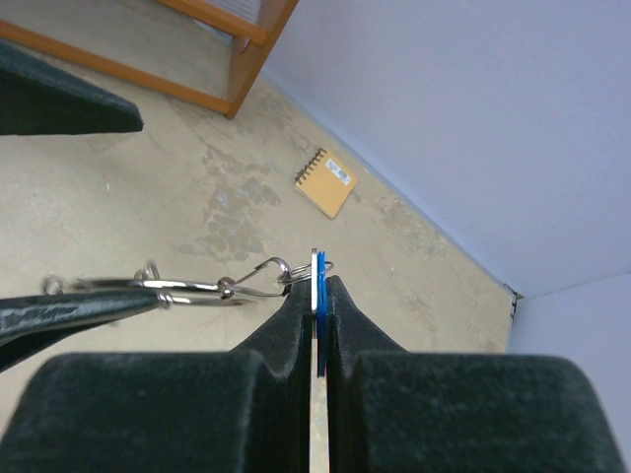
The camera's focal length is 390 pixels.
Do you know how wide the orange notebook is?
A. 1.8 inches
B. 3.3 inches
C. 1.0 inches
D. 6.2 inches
B

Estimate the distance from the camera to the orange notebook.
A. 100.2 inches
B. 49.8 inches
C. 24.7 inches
C

